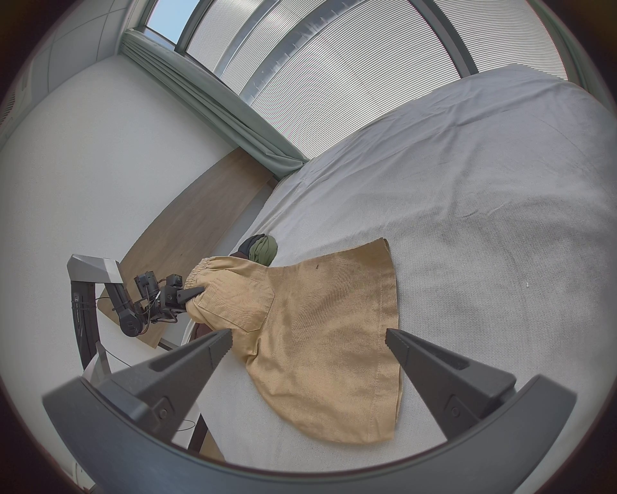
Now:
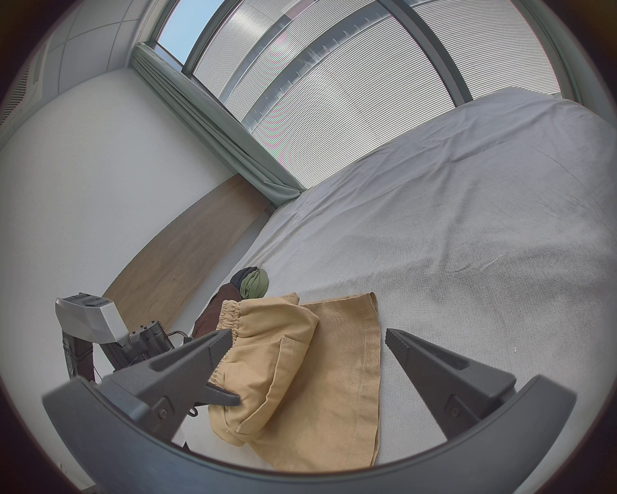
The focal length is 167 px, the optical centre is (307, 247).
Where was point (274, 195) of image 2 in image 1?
[277, 167]
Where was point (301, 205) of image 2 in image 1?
[305, 174]
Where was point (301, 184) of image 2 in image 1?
[304, 155]
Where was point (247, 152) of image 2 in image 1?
[247, 124]
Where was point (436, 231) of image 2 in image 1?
[444, 183]
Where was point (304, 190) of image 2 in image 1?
[307, 161]
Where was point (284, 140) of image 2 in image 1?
[285, 111]
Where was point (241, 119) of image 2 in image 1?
[239, 92]
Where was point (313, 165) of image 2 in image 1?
[316, 135]
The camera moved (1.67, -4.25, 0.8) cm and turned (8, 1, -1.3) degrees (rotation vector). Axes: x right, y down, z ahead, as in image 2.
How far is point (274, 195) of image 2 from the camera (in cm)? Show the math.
Match in image 1: (277, 167)
Lens distortion: small
With the camera's turn undone = (277, 167) rotated by (-8, -1, 1.3) degrees = (277, 193)
Disparity in x = 277 − 274 = 3 px, too small to triangulate
Depth ≈ 129.9 cm
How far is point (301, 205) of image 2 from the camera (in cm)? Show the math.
Match in image 1: (305, 174)
Lens distortion: small
With the camera's turn undone = (305, 174) rotated by (-8, -1, 1.3) degrees = (304, 200)
Disparity in y = 200 − 205 = -5 px, too small to triangulate
Depth ≈ 99.3 cm
